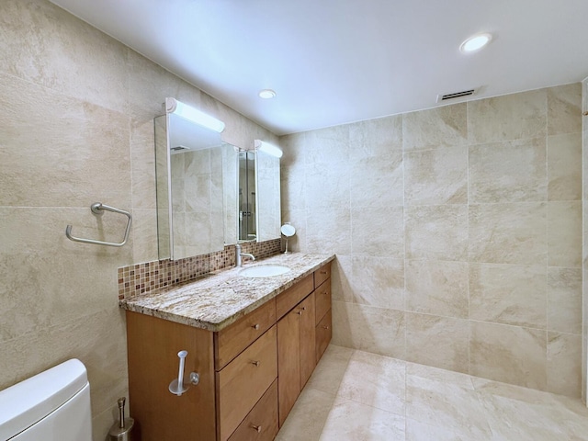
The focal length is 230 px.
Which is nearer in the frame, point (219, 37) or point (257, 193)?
point (219, 37)

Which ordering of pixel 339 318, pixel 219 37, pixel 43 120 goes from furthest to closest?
pixel 339 318 → pixel 219 37 → pixel 43 120

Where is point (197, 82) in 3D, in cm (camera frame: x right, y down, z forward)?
(-64, -91, 152)

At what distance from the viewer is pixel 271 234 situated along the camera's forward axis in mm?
2320

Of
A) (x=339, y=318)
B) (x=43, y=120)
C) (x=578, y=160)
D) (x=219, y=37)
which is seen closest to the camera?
(x=43, y=120)

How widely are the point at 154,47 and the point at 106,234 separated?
995 mm

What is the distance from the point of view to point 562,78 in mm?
1535

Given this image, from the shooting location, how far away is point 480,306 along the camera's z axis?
1835 mm

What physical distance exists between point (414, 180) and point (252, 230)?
150 cm

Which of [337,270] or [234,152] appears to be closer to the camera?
[234,152]

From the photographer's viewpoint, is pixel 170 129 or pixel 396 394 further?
pixel 396 394

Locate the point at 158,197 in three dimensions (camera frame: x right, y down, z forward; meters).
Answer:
(-0.78, -0.13, 1.33)

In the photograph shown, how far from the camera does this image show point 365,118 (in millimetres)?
2145

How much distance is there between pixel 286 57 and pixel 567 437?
2.75 meters

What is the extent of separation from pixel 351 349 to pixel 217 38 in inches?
104

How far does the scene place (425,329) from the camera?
2.01 m

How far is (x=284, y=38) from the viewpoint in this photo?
1149 millimetres

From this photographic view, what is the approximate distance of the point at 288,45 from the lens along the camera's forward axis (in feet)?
3.94

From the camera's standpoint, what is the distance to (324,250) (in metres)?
2.38

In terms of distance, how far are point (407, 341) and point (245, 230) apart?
1767 millimetres

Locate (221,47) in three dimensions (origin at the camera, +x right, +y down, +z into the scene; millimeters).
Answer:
(-379, -909, 1205)

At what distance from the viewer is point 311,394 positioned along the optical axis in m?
1.71

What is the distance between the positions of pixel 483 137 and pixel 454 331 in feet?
5.21
